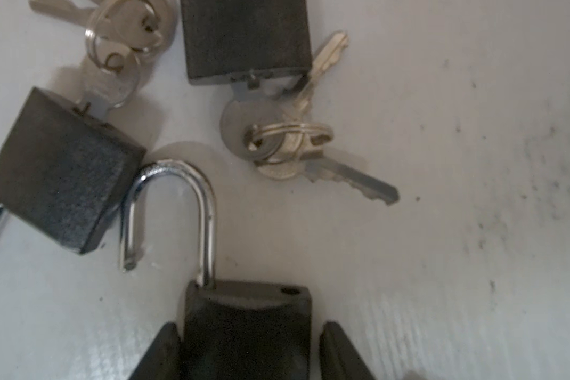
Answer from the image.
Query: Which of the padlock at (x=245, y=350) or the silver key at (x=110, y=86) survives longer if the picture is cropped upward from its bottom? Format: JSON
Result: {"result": "the silver key"}
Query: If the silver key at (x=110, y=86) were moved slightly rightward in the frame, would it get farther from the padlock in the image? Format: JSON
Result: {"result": "no"}
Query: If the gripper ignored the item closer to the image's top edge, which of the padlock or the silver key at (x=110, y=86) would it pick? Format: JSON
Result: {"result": "the padlock"}
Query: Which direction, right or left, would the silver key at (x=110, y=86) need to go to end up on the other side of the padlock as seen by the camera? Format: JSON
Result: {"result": "right"}
